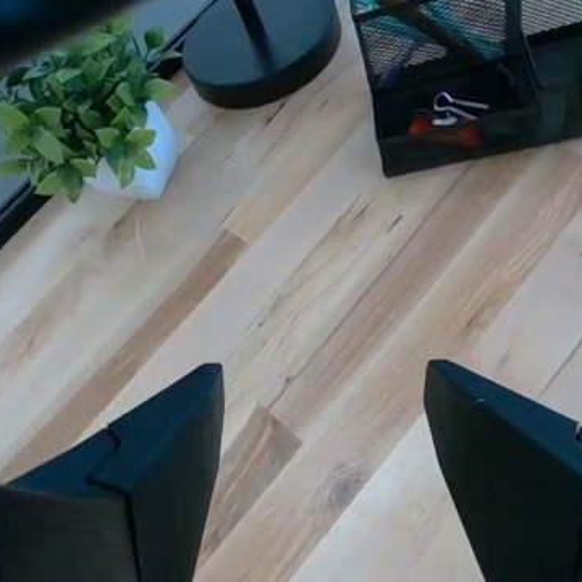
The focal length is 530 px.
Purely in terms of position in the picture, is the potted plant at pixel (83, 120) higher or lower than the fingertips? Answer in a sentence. In the picture, the potted plant at pixel (83, 120) appears higher than the fingertips.
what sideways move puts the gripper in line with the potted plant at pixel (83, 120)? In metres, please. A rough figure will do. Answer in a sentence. The left/right displacement of the potted plant at pixel (83, 120) relative to the tool tip is 0.15 metres to the left.
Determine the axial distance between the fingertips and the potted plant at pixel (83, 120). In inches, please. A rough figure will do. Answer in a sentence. The approach-axis offset between the TCP and the potted plant at pixel (83, 120) is 11 inches.
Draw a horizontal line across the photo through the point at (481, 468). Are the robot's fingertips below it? No.
